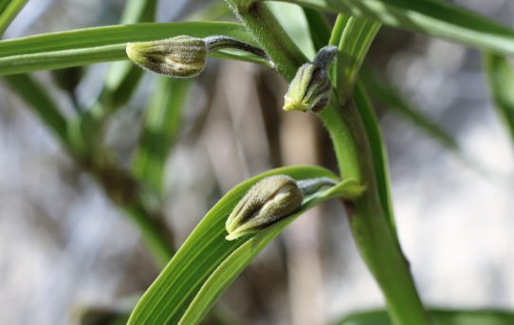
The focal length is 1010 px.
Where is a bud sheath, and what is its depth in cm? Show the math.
Position in the image: (170, 56)
Endpoints: (127, 54), (206, 57)
Size in pixels = √((206 − 127)² + (57 − 54)²) = 79 px
Actual size ≈ 1.1 cm
Depth = focal length × actual size ÷ size in pixels = 1010 × 1.1 ÷ 79 = 14.1 cm
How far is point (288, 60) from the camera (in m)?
0.149
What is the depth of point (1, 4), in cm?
15.3
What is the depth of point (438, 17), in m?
0.135
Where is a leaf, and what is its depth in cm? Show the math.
Position in the image: (159, 130)
Endpoints: (146, 183), (174, 78)
Size in pixels = √((174 − 146)² + (183 − 78)²) = 109 px
Actual size ≈ 2.7 cm
Depth = focal length × actual size ÷ size in pixels = 1010 × 2.7 ÷ 109 = 25.0 cm
